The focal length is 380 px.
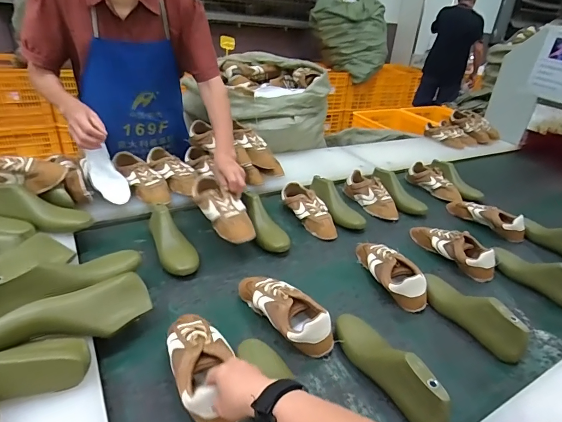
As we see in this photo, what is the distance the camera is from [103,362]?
0.67m

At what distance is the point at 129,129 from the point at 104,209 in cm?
30.3

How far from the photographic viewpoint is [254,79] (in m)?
1.69

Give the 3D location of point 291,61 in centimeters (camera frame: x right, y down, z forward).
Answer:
(5.2, -66.2, 167.0)

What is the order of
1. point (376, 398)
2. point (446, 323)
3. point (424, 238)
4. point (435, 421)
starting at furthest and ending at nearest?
1. point (424, 238)
2. point (446, 323)
3. point (376, 398)
4. point (435, 421)

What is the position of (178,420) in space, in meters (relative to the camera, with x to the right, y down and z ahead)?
(-0.152, 0.314, 0.578)

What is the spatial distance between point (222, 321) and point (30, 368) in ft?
1.03

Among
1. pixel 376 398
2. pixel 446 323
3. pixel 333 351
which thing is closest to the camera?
pixel 376 398

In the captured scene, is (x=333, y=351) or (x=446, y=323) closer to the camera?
(x=333, y=351)

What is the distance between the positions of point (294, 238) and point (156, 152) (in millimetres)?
522

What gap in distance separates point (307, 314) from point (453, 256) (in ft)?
1.49

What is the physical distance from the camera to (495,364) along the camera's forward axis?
0.70m

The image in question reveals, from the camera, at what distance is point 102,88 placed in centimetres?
112.2

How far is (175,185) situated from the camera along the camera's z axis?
1114 millimetres

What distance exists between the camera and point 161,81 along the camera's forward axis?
3.794ft

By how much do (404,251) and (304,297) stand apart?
1.399 feet

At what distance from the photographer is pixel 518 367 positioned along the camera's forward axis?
2.262 ft

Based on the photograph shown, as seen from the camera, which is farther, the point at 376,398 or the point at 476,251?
the point at 476,251

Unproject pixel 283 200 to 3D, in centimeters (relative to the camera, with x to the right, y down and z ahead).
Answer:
(1.1, -3.2, 113.9)

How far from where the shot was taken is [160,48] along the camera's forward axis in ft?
3.63

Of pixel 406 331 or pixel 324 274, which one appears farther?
pixel 324 274

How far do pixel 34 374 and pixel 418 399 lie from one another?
54.5cm

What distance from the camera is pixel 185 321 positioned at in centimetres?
70.4
